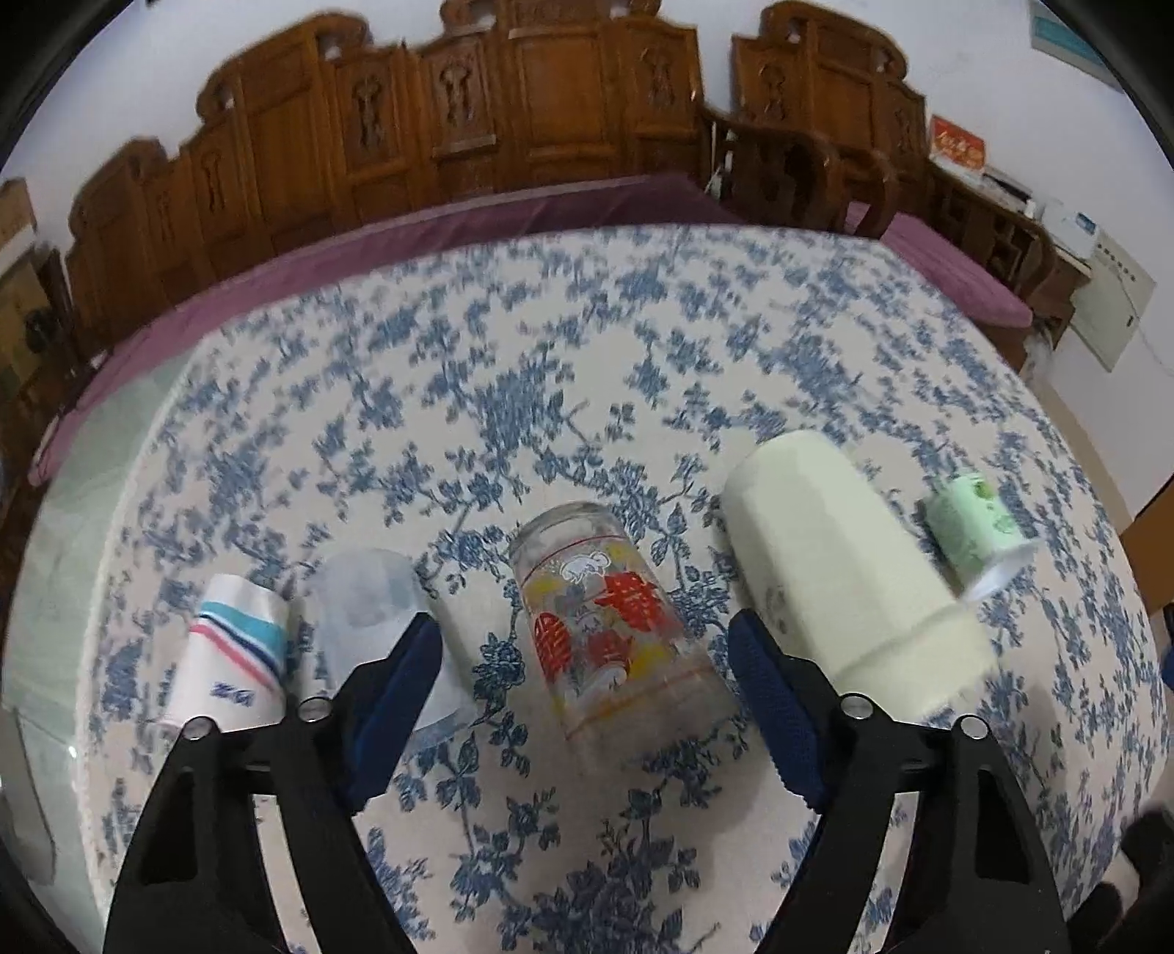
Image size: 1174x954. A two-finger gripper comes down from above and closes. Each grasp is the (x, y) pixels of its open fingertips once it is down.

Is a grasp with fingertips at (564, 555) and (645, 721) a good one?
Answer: No

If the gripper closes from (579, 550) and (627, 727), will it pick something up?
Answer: No

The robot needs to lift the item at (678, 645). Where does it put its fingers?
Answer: [[511, 661], [688, 597]]

